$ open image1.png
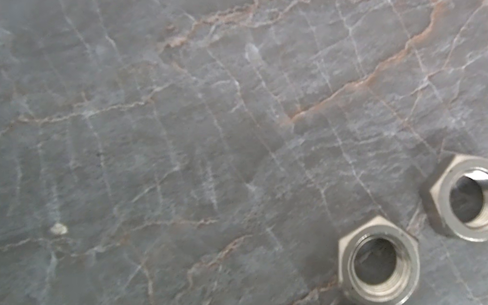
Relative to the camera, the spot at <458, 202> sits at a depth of 8.9 centimeters.
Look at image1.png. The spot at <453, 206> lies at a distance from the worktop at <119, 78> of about 11.5 centimeters.
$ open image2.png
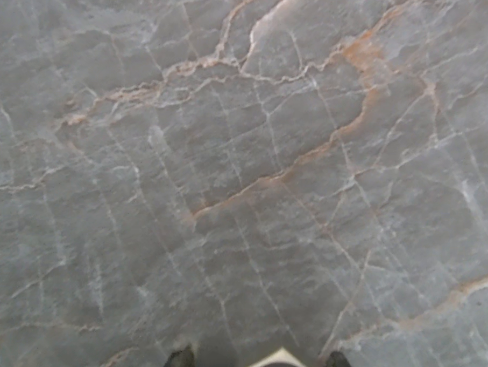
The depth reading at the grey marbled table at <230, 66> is 10.8 centimeters.
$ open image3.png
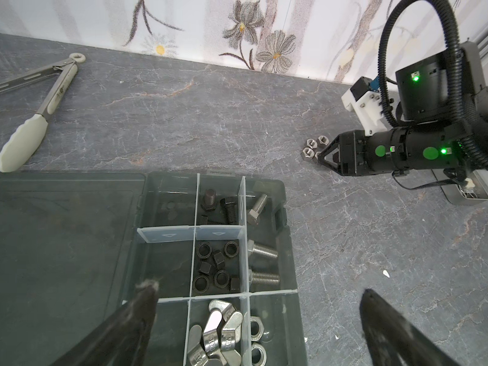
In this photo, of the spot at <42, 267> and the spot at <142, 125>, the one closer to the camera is the spot at <42, 267>.
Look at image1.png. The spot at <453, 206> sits 8.9 centimeters from the camera.
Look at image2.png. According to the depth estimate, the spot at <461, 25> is 10.6 centimeters from the camera.
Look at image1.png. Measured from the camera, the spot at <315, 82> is 10.5 centimeters away.
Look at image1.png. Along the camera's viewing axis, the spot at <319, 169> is 10.1 centimeters out.
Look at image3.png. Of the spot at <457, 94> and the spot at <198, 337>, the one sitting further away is the spot at <198, 337>.
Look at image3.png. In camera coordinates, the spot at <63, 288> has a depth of 25.6 centimeters.
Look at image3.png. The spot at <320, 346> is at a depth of 26.9 centimeters.
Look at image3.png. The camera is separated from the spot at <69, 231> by 28.4 centimeters.
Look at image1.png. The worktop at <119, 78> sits 12.0 centimeters from the camera.
